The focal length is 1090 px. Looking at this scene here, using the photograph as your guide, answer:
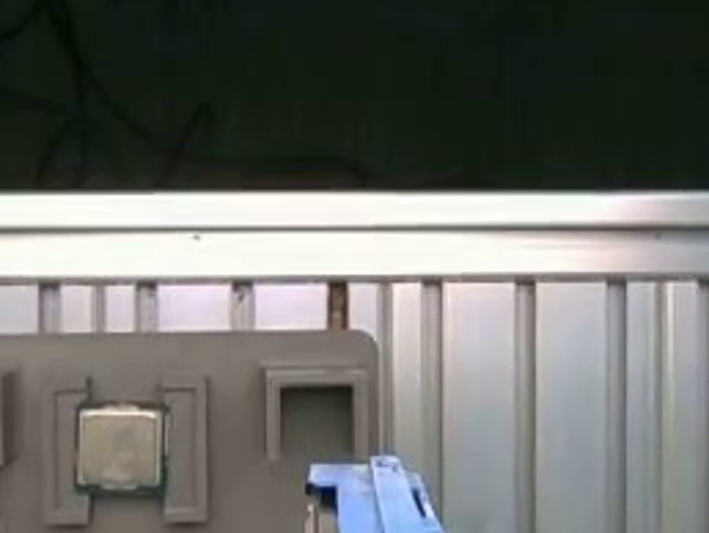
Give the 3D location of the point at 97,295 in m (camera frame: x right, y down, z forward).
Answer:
(-0.106, 0.012, 0.448)

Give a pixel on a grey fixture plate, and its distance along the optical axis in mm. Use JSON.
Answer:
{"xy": [125, 526], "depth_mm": 436}

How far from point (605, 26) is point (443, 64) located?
0.205m

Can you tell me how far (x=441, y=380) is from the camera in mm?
462

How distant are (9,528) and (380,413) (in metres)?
0.158

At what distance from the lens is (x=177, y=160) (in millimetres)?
1289

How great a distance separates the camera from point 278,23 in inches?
51.21

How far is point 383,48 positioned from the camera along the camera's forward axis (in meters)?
1.311

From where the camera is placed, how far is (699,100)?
4.401ft

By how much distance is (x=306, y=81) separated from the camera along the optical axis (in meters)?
1.303

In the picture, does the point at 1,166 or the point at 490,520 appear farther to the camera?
the point at 1,166

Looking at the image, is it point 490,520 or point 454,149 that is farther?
point 454,149

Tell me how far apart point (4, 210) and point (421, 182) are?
2.953 ft

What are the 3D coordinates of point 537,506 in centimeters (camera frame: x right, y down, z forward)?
(7.8, 10.3, 46.4)

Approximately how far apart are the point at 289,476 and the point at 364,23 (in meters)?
0.945

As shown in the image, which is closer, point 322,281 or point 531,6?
point 322,281

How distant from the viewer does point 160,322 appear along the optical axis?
448 millimetres

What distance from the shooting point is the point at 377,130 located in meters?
1.309
